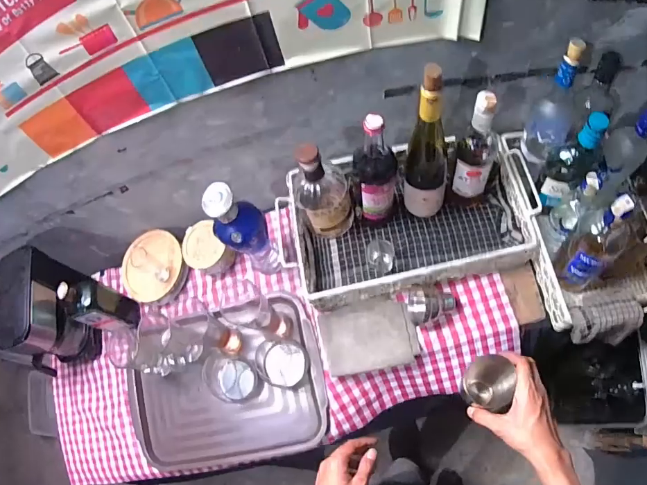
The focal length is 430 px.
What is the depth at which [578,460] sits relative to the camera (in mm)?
1153

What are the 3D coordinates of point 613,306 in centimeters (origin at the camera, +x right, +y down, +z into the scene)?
(47.3, 9.8, 58.0)

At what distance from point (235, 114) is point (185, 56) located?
0.472 ft

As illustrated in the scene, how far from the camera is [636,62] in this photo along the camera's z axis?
1.943 feet

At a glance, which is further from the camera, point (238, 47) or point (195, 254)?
point (195, 254)

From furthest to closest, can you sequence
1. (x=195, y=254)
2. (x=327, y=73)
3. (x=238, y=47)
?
(x=195, y=254), (x=327, y=73), (x=238, y=47)

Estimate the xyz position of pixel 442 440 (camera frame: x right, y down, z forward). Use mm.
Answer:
(376, 658, 1270)

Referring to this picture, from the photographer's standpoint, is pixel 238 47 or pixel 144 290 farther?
pixel 144 290

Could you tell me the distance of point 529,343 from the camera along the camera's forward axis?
0.708m

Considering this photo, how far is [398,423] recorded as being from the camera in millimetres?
1337

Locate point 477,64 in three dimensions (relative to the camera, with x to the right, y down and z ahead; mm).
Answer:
(230, -293, 615)

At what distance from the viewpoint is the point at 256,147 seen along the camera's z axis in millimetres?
733

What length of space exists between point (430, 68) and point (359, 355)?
1.532 ft

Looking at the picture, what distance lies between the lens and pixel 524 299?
707 millimetres

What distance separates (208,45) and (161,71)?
0.249ft

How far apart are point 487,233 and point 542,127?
0.230 metres

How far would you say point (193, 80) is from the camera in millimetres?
564

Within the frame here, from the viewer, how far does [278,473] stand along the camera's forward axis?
1.438 metres

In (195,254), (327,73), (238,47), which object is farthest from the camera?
(195,254)

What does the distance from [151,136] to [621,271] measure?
86.9 cm

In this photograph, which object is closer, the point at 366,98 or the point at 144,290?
the point at 366,98

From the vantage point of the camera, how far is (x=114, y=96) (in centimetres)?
56.6

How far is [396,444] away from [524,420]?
0.977 meters
